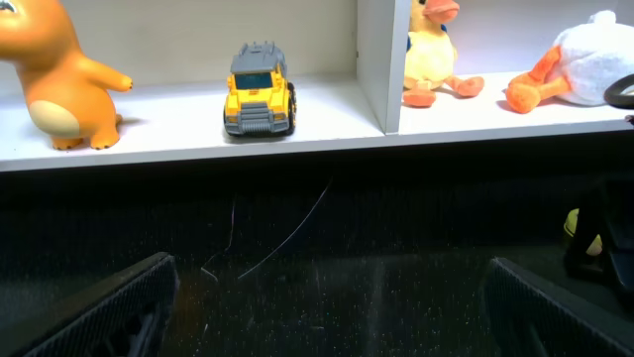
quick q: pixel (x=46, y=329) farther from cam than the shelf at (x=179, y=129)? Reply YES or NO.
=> NO
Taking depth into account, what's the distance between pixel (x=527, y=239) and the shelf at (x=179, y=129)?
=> 35.4 cm
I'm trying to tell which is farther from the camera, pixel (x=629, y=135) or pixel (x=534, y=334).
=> pixel (x=629, y=135)
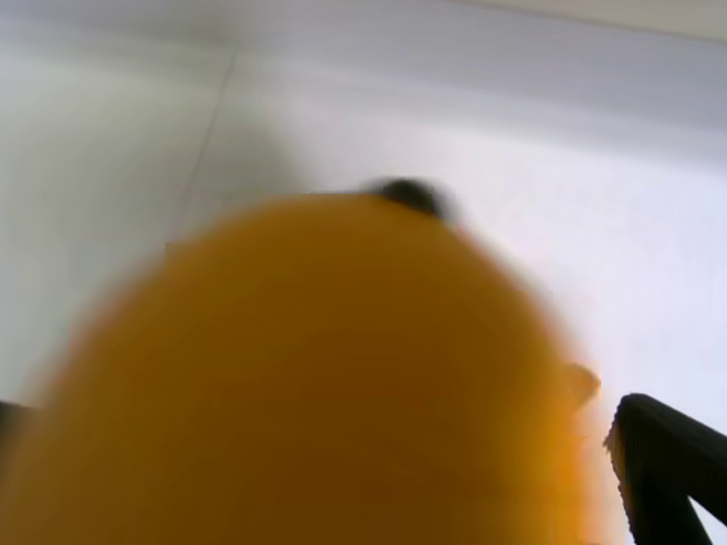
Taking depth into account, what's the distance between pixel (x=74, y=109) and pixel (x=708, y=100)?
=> 25.2 cm
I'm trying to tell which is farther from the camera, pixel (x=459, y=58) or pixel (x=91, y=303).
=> pixel (x=459, y=58)
